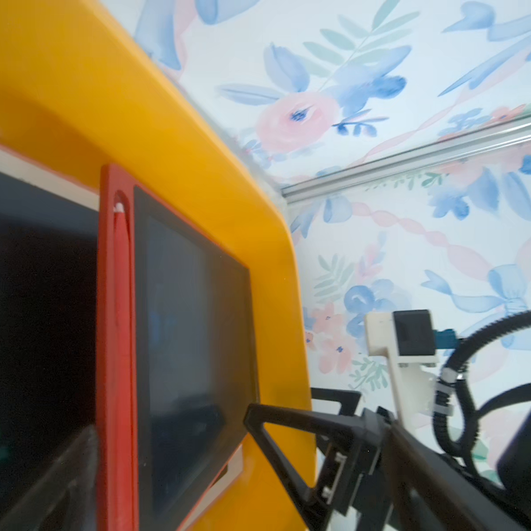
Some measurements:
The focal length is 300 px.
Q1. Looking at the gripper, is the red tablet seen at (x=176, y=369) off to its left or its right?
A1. Left

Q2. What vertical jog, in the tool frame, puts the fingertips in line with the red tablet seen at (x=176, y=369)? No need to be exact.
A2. 32 mm down

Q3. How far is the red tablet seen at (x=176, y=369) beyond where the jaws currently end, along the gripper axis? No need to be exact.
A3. 62 mm

